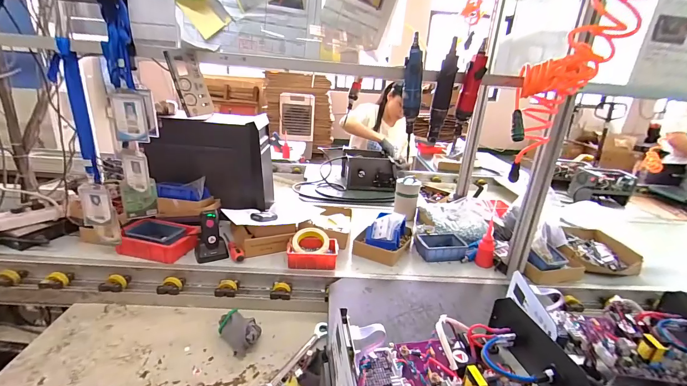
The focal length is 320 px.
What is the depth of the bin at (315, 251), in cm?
93.3
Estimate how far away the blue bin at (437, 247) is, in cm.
102.9
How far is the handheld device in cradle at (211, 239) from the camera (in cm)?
91.7
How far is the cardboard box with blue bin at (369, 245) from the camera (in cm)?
103.0
